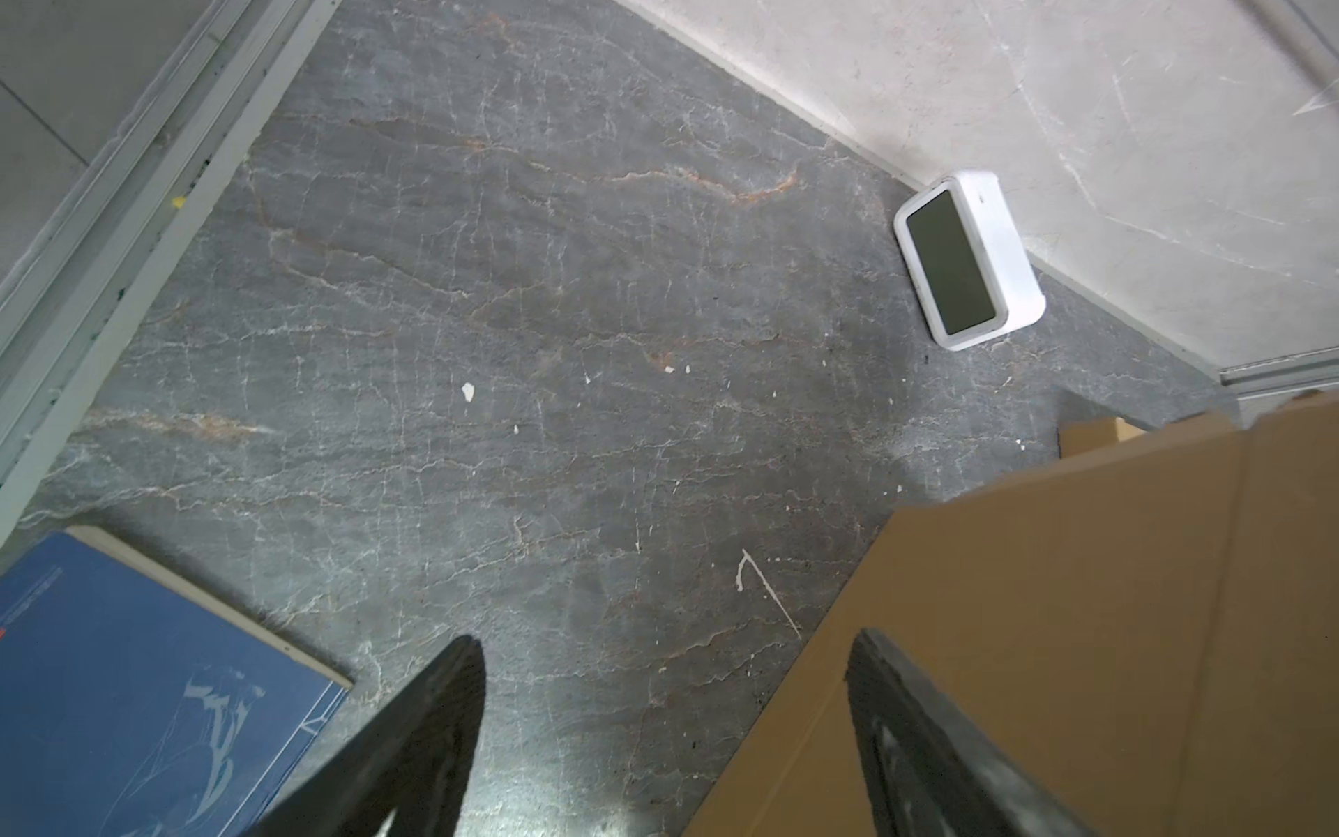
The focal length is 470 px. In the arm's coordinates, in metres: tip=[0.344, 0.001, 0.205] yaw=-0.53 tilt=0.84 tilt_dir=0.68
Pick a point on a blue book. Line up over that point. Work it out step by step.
Blue book: pixel (164, 710)
Going straight down, the gripper lands at: (539, 594)
Error right in the image ≈ -0.148 m
Error up in the image ≈ -0.037 m
Image right, in the arm's axes = (cos(yaw), sin(yaw)) = (cos(-0.53), sin(-0.53)) = (0.863, -0.506)
Image up, in the arm's axes = (-sin(yaw), cos(yaw)) = (0.506, 0.863)
Move = error right * image right + error up * image up = -0.148 * (0.863, -0.506) + (-0.037) * (0.506, 0.863) = (-0.146, 0.043) m
New position = tip + move = (0.344, 0.001) + (-0.146, 0.043) = (0.198, 0.044) m
Length of the move = sqrt((-0.146)^2 + 0.043^2) = 0.152 m
Already lined up (within 0.02 m)? 0.152 >= 0.02, so no
